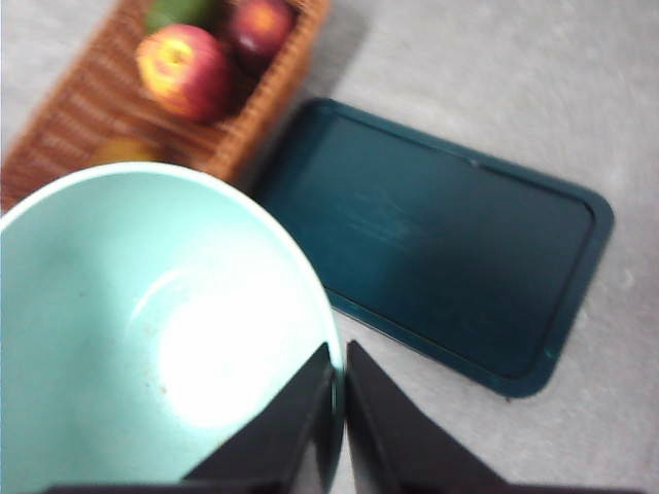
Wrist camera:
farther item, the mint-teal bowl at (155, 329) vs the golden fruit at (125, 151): The golden fruit
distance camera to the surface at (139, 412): 168 millimetres
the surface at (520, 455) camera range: 303 millimetres
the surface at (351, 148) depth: 399 millimetres
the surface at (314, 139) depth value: 409 millimetres
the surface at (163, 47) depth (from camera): 370 millimetres
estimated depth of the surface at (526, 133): 375 millimetres
